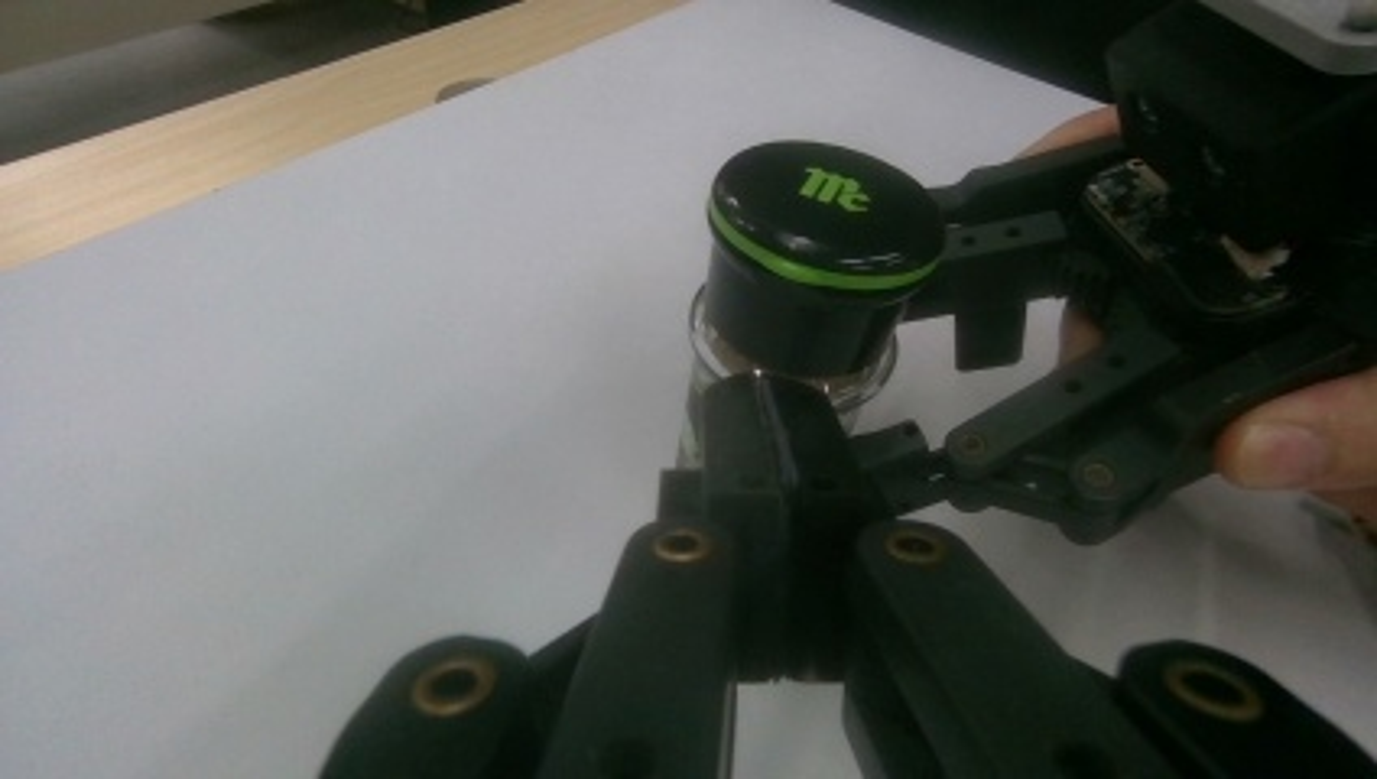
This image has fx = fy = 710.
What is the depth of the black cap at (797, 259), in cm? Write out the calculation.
Actual span ≈ 3.6 cm
Opposite edges: (714, 256), (934, 264)
Span in the image = √((934 - 714)² + (264 - 256)²) = 220 px
Distance = focal length × actual span / span in the image = 710 × 3.6 / 220 = 11.6 cm
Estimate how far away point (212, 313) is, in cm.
22.4
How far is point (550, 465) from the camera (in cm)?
20.3
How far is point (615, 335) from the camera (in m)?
0.242
